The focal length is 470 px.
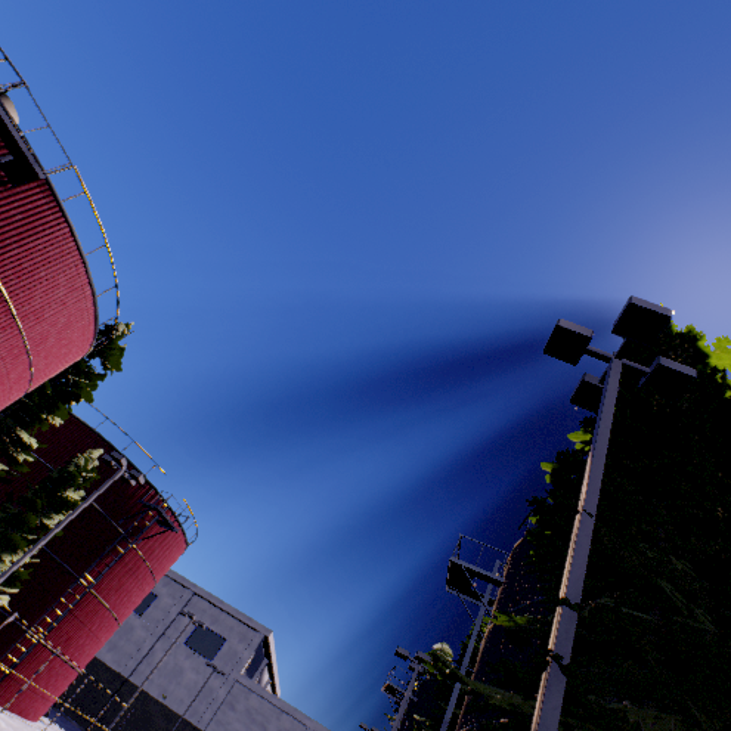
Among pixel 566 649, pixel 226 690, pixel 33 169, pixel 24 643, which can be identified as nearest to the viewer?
pixel 566 649

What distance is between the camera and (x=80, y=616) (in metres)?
27.7

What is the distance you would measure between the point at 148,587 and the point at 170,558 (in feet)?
7.00

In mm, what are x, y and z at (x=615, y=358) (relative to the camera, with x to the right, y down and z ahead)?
(4459, -108, 8143)

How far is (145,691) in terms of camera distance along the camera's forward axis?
49.7 metres

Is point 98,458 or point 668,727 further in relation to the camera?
point 98,458

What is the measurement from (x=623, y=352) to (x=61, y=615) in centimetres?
3125

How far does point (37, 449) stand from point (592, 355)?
3057 cm

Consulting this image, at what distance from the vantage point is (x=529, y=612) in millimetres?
12472

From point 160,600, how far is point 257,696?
16.1 meters

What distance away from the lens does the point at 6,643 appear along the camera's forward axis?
24.6 m

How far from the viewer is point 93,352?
28235 mm

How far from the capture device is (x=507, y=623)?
8019 millimetres

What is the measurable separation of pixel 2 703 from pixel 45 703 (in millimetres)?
3646

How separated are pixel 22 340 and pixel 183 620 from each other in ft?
159

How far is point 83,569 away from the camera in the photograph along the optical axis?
90.7 feet

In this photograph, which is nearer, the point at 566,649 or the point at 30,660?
the point at 566,649

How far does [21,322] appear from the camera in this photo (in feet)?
58.3

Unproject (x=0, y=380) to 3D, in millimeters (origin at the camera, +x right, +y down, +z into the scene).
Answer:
(-13593, 630, 18579)

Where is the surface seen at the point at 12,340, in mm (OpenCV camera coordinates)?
(-12592, -831, 17825)

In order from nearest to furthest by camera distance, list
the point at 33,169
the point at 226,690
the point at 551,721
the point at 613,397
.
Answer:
the point at 551,721
the point at 613,397
the point at 33,169
the point at 226,690

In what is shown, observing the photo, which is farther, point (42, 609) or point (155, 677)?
point (155, 677)

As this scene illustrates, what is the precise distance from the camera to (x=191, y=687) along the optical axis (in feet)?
165
